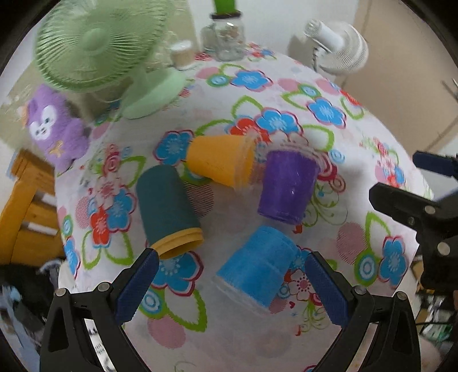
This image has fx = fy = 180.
Can you confirm whether the orange cup at pixel (220, 160) is narrower than 3 centimeters? No
From the purple cup at pixel (286, 189) to the orange cup at pixel (220, 160): what is the 3D move in camera-relative left/right, up/down and forward/back? (in centimetres) 6.8 centimeters left; 3.1 centimeters up; 1.3 centimeters forward
Tell me the move, in the camera's own directions (left/right, up/down, forward/back), that brings the blue cup at pixel (257, 271) to where the purple cup at pixel (286, 189) is. (in centimetres) 3.3 centimeters right; 7.5 centimeters up; 2.6 centimeters forward
